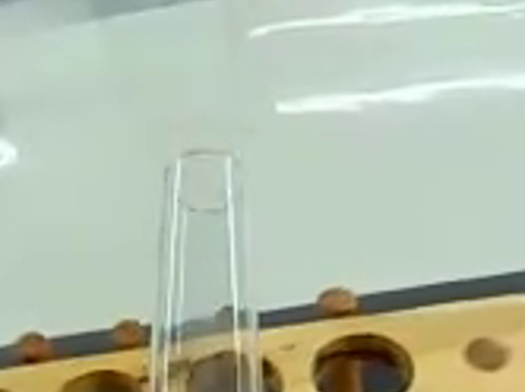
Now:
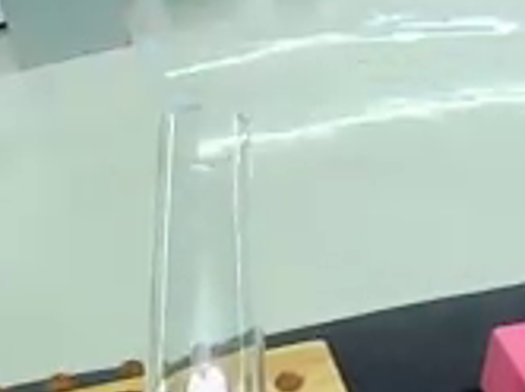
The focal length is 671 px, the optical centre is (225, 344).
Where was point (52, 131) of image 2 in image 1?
[129, 80]
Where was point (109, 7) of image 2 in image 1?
out of view
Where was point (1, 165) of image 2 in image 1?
[75, 112]
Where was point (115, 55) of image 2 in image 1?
[196, 7]
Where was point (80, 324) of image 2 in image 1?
[150, 277]
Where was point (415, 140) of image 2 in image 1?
[505, 110]
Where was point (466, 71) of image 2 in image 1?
out of view
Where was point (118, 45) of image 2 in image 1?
out of view
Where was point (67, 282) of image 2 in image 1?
[139, 233]
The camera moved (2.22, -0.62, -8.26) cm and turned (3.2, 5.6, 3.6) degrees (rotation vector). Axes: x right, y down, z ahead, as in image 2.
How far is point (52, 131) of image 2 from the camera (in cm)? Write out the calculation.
Match in image 1: (129, 80)
Lens distortion: too large to triangulate
Depth ≈ 271.9 cm
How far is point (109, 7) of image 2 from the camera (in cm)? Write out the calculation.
Match in image 1: out of view, so can't triangulate
Depth ≈ 331.6 cm
